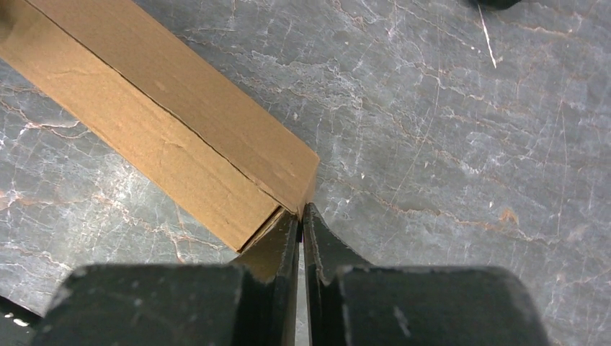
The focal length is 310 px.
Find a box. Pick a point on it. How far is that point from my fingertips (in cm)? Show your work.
Where the fingertips would meet: at (300, 209), depth ≈ 15.0 cm
Box: at (90, 48), depth ≈ 12.1 cm
Ahead = object depth - fingertip depth = 12.1 - 15.0 = -2.9 cm
Right of the fingertips ≈ -8.2 cm
Down from the fingertips ≈ -6.6 cm
Straight-line distance = √(ahead² + right² + down²) = √((-2.9)² + (-8.2)² + (-6.6)²) = 10.9 cm
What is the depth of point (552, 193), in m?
0.287
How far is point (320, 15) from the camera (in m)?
0.250
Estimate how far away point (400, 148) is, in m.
0.262
